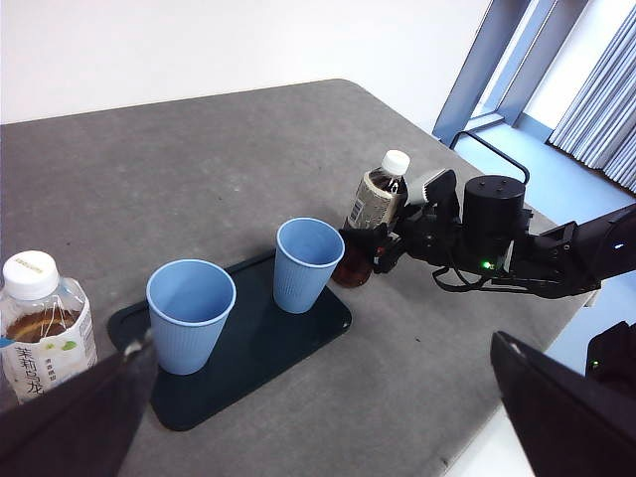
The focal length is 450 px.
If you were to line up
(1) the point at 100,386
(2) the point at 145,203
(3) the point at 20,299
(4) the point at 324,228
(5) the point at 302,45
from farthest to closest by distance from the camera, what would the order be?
(5) the point at 302,45, (2) the point at 145,203, (4) the point at 324,228, (3) the point at 20,299, (1) the point at 100,386

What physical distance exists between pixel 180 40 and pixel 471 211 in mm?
638

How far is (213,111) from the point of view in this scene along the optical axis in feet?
3.005

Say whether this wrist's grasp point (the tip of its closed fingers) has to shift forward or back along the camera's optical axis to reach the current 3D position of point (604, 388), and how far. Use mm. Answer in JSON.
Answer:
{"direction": "back", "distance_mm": 33}

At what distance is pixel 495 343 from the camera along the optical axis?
0.118 metres

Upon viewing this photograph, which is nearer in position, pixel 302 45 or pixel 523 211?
pixel 523 211

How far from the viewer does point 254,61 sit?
984mm

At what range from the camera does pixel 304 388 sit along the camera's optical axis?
20.74 inches

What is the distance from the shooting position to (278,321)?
581 mm

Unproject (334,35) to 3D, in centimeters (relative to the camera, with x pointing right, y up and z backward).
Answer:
(2.1, 49.9, -110.6)

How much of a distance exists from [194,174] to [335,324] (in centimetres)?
35.8

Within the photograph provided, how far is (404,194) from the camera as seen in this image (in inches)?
21.26

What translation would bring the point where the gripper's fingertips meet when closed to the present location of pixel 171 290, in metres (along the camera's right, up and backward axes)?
(-0.161, -0.024, -0.346)

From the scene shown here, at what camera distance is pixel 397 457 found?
1.631ft

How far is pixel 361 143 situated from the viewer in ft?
3.257

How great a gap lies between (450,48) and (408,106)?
23.6 centimetres

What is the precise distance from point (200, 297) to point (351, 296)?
0.783 feet

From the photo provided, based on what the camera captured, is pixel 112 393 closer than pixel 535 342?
Yes

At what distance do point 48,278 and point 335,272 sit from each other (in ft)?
1.327

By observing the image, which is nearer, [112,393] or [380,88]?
[112,393]

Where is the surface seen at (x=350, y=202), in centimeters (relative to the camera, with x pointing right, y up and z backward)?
(4.5, 6.8, -82.1)

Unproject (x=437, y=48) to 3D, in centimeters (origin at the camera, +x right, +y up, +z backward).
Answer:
(37.3, 63.8, -151.0)

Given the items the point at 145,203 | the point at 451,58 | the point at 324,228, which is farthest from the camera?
the point at 451,58

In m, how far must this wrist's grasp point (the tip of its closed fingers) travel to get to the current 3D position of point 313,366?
0.447

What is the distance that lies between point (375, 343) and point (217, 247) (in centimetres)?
26.1

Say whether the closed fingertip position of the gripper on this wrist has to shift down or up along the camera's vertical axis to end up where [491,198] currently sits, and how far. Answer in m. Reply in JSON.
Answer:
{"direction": "up", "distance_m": 0.071}

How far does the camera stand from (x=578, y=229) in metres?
0.486
